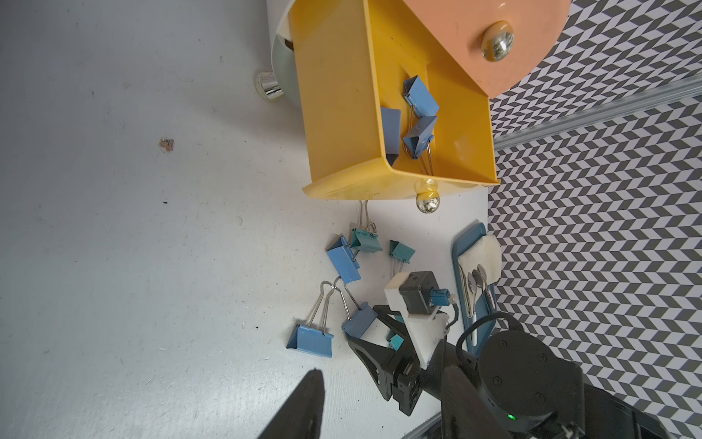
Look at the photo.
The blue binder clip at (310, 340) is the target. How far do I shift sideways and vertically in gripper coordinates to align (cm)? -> 7.0 cm left, 14.3 cm down
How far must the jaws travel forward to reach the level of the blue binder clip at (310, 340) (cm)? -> 14.0 cm
